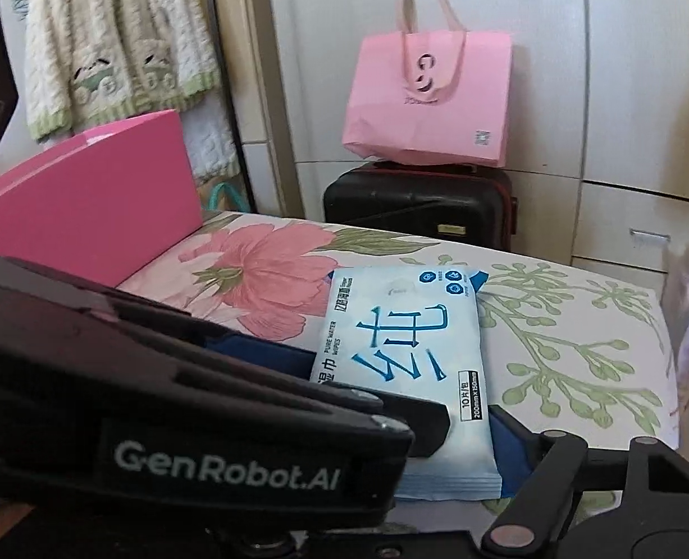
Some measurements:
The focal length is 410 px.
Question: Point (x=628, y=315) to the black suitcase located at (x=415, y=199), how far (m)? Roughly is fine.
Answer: It comes to 0.56 m.

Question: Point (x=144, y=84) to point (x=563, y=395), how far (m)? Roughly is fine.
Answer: It comes to 1.16 m.

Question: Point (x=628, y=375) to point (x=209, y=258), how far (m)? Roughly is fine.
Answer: It comes to 0.28 m.

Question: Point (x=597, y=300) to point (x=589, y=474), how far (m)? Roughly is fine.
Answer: It comes to 0.16 m.

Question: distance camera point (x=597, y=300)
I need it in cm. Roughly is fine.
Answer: About 21 cm.

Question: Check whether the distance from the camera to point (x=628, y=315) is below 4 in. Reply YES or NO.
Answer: NO

